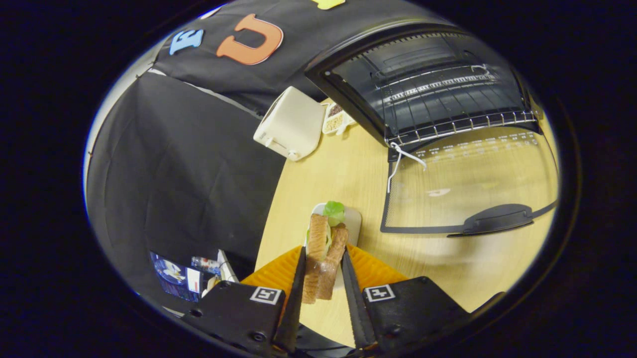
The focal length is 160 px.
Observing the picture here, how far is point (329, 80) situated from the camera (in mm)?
139

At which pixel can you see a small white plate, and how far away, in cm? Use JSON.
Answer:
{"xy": [354, 221], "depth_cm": 21.5}

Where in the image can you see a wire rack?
[448, 107]

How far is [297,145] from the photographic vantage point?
0.385m

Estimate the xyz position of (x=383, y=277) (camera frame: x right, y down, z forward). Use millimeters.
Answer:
(38, 69, 77)

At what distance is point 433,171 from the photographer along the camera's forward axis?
0.180 m

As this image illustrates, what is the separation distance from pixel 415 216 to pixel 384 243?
0.059 metres

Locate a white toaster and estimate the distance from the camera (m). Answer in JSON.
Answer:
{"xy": [291, 124], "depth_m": 0.339}

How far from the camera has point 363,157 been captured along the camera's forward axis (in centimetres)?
29.2

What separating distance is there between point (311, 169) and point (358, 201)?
0.627ft

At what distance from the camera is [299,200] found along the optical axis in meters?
0.393

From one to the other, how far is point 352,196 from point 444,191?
0.154 meters

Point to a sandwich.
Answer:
(324, 254)

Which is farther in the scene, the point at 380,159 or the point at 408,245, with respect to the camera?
the point at 380,159

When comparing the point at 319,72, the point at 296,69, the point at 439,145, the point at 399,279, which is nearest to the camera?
the point at 399,279

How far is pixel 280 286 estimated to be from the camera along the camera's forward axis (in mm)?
72

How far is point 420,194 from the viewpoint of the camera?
0.603 feet

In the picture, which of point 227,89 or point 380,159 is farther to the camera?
point 227,89

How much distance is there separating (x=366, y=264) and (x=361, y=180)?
0.194 metres

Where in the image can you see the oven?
[428,84]

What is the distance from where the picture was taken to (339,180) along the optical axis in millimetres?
316

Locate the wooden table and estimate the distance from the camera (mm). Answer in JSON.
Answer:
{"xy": [343, 168], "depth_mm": 320}

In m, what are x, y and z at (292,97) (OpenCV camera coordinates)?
(-0.081, -0.254, 0.360)
